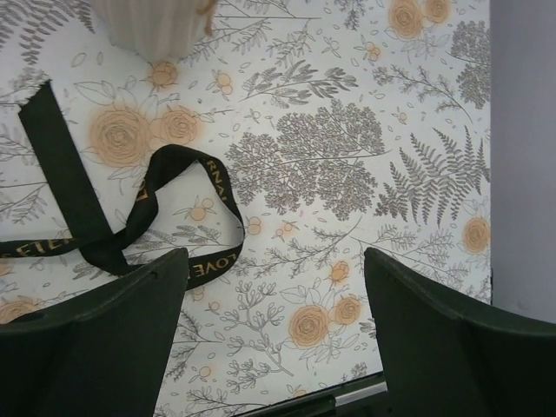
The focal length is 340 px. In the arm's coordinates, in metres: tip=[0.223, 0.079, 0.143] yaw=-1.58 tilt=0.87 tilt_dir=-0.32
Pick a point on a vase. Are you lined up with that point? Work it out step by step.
Vase: pixel (162, 29)
Spot straight below the gripper: (221, 227)
Error right in the picture ≈ -0.044 m
Error up in the picture ≈ 0.123 m
Picture right, in the arm's axes = (cos(yaw), sin(yaw)) = (cos(-1.58), sin(-1.58)) = (-0.009, -1.000)
Picture up, in the arm's axes = (-sin(yaw), cos(yaw)) = (1.000, -0.009)
Move = error right · picture right + error up · picture up = -0.044 · (-0.009, -1.000) + 0.123 · (1.000, -0.009) = (0.123, 0.043) m
Target = tip + move = (0.223, 0.079) + (0.123, 0.043) = (0.346, 0.122) m
Distance to move = √(0.123² + 0.043²) = 0.130 m
Lined up (within 0.02 m)? 0.130 ≥ 0.02, so no
